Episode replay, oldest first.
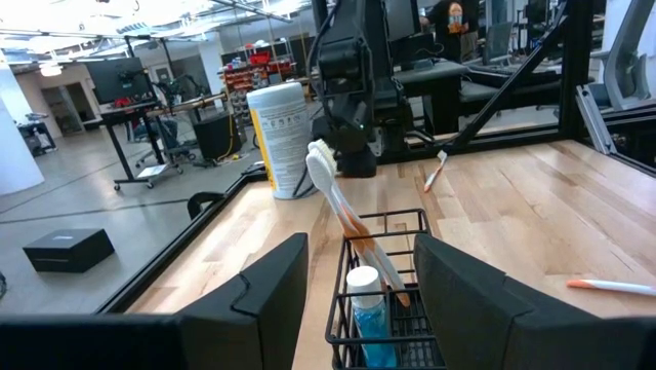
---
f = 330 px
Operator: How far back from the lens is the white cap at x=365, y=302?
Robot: 23.3 cm
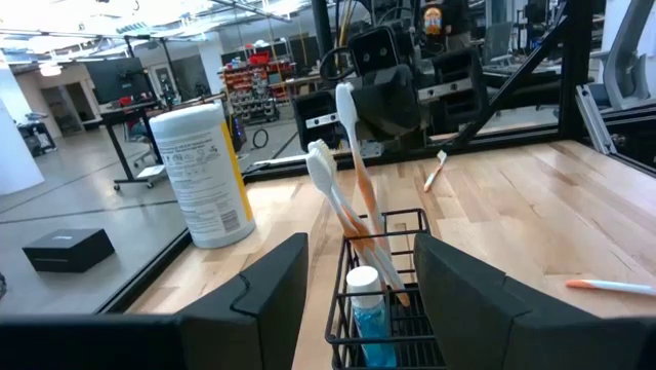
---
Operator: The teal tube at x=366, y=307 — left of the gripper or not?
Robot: no
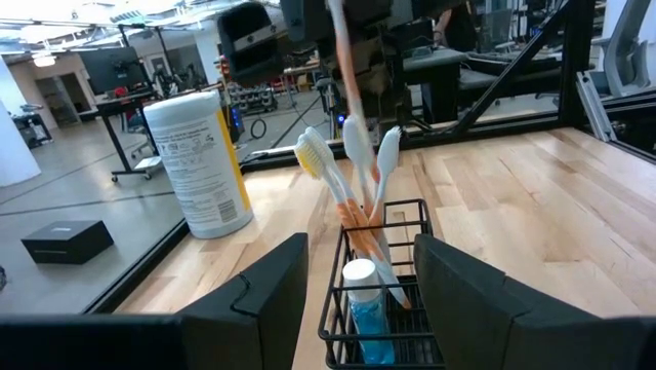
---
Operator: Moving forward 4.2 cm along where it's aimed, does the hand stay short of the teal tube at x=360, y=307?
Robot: yes
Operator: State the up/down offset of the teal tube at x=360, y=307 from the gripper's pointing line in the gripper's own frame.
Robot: down 10.3 cm
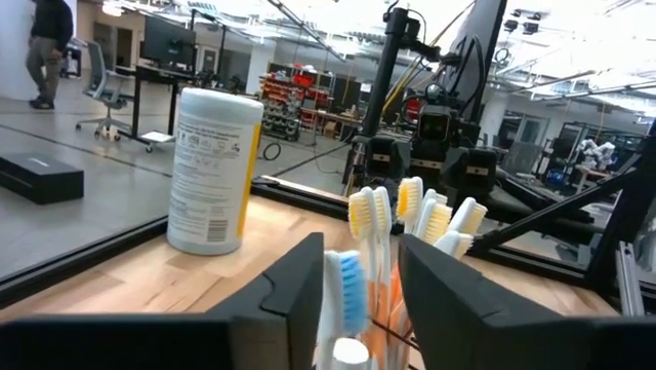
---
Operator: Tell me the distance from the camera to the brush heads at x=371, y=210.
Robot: 20.1 cm
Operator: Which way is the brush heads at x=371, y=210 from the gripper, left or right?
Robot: right
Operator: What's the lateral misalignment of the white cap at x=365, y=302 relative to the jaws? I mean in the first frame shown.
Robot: right 1.4 cm
